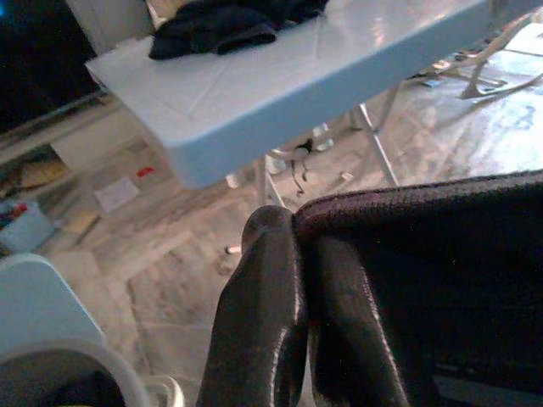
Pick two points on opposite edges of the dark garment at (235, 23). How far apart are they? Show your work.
Physical span ≈ 23.6 cm
Edges: (157, 31), (313, 17)
Apparent span = √((313 - 157)² + (31 - 17)²) = 157 px
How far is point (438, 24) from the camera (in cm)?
32.2
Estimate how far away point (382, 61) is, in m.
0.311
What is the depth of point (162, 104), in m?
0.343
